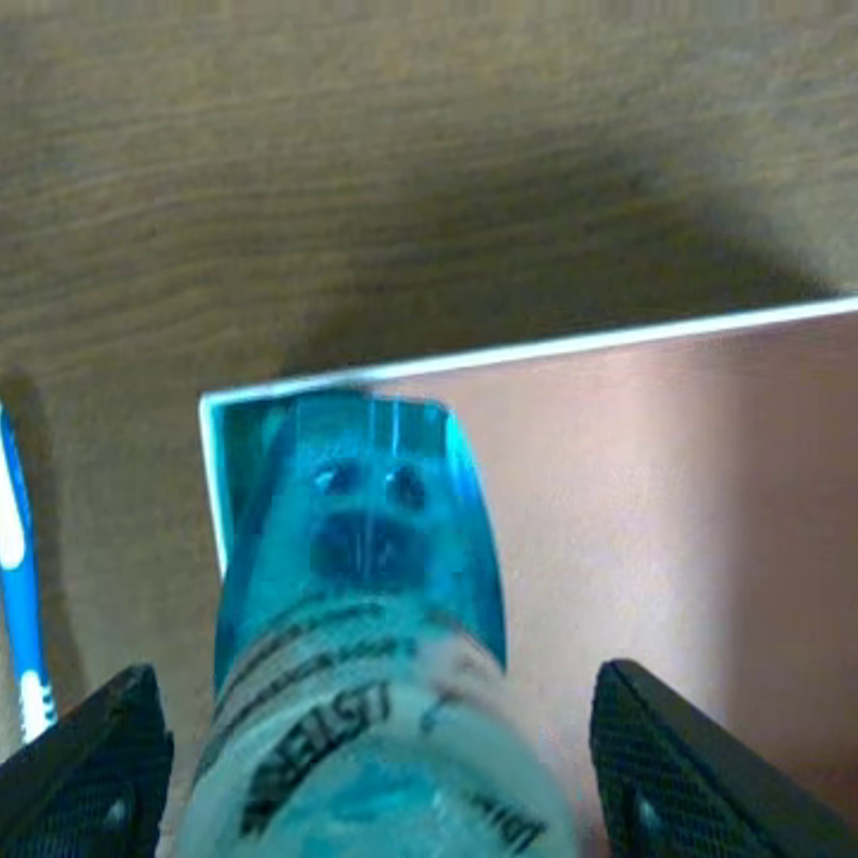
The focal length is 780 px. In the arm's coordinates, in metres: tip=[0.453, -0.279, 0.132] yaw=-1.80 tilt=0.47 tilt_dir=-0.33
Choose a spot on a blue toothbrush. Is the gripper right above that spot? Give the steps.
Blue toothbrush: at (8, 504)
Where the gripper would land: (359, 548)
Gap right in the picture: about -0.099 m
Gap up in the picture: about 0.014 m
Picture right, in the arm's axes = (cos(yaw), sin(yaw)) = (cos(-1.80), sin(-1.80)) = (-0.227, -0.974)
Picture up, in the arm's axes = (-sin(yaw), cos(yaw)) = (0.974, -0.227)
Move = gap right * picture right + gap up * picture up = -0.099 * (-0.227, -0.974) + 0.014 * (0.974, -0.227) = (0.036, 0.093) m
New position = tip + move = (0.453, -0.279) + (0.036, 0.093) = (0.489, -0.186) m
Length of the move = sqrt(0.036^2 + 0.093^2) = 0.100 m
Lined up (within 0.02 m)? 0.100 >= 0.02, so no
